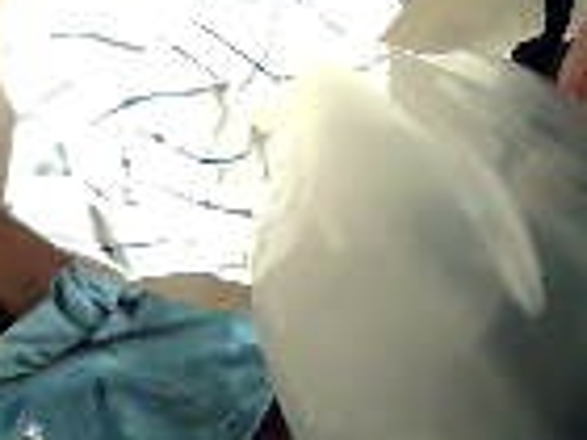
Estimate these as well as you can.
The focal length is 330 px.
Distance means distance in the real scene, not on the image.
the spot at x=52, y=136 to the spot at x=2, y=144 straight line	7.8 cm
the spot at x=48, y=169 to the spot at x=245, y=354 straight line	41.5 cm
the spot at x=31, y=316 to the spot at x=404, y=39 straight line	63.0 cm
